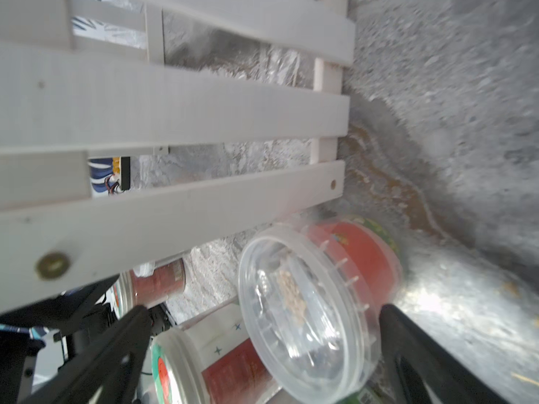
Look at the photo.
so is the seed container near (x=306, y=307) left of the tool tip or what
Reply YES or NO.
NO
